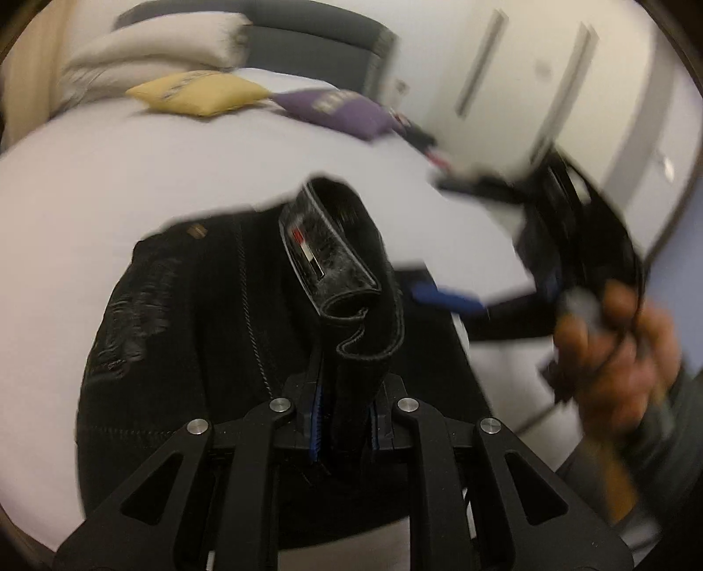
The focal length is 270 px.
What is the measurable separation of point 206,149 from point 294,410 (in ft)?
2.118

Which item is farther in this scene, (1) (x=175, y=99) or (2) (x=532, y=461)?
(1) (x=175, y=99)

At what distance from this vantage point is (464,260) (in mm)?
494

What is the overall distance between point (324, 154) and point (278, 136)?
0.159 metres

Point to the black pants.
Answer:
[175, 333]

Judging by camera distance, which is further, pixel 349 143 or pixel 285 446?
pixel 349 143

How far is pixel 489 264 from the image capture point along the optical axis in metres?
0.523

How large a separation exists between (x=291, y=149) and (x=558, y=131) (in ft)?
6.325

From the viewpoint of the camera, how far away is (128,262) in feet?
0.839

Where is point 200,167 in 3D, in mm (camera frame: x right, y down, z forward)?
(-289, -241, 455)

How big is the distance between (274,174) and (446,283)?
388 mm

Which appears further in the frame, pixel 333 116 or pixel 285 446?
pixel 333 116

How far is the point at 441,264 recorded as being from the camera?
455 mm

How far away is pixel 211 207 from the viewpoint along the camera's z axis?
0.376m

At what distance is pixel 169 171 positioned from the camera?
0.416m

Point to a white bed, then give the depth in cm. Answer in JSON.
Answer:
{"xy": [131, 167], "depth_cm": 39.9}

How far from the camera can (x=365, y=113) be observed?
3.052 ft

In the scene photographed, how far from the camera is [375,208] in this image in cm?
52.4

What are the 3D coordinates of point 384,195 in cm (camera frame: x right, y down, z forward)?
(8.6, -20.9, 58.9)
